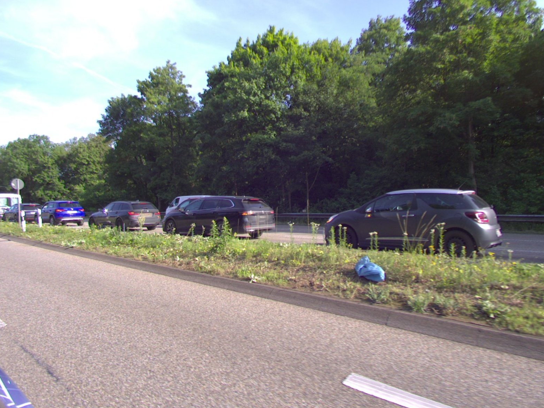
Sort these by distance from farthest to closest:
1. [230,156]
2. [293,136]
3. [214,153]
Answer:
[214,153] > [230,156] > [293,136]

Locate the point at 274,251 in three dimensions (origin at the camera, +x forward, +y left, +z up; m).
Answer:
(7.82, -0.04, -1.03)

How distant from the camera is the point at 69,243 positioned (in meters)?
12.7

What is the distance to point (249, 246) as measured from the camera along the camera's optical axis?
8.20m

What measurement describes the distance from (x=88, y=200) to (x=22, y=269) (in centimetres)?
4419

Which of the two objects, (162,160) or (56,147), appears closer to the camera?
(162,160)

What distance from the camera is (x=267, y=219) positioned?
1158 centimetres

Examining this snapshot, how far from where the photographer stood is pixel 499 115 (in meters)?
19.8

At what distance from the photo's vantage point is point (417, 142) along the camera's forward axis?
1833 centimetres

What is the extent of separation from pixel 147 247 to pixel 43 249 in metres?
5.44

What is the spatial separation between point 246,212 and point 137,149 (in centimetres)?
3174

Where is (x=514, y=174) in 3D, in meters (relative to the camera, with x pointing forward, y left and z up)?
(19.94, -13.88, 1.64)

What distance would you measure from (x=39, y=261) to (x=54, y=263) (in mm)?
848

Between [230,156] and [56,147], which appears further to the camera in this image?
[56,147]

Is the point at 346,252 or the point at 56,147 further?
the point at 56,147

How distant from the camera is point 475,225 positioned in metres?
6.71

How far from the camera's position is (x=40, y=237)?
15.2m

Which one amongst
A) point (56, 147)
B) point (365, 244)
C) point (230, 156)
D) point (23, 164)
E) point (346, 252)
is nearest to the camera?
point (346, 252)

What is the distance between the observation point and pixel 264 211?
11.3 metres

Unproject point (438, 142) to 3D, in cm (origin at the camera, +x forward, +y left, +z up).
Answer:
(1902, -908, 328)

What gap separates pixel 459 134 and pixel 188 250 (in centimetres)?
1938

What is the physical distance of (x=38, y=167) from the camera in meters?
66.2

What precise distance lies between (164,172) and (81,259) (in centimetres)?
2766
